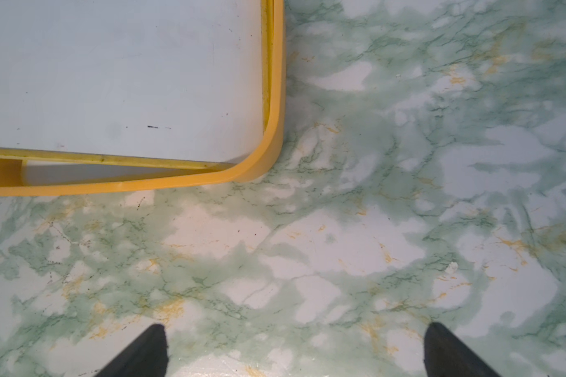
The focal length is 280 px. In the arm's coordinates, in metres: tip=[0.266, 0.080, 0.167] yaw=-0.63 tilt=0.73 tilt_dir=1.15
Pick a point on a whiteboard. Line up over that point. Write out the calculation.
Whiteboard: pixel (54, 45)
Going straight down, the gripper lands at: (319, 291)
Offset right in the picture ≈ -0.168 m
Offset up in the picture ≈ 0.155 m
Picture right, in the arm's axes = (cos(yaw), sin(yaw)) = (cos(-0.63), sin(-0.63)) = (0.808, -0.589)
Picture up, in the arm's axes = (-sin(yaw), cos(yaw)) = (0.589, 0.808)
Move = offset right × picture right + offset up × picture up = -0.168 × (0.808, -0.589) + 0.155 × (0.589, 0.808) = (-0.044, 0.224) m
Goal = tip + move = (0.266, 0.080) + (-0.044, 0.224) = (0.222, 0.304) m
Length of the move = √((-0.044)² + 0.224²) = 0.228 m
Lined up before moving (within 0.02 m)? 0.228 ≥ 0.02, so no
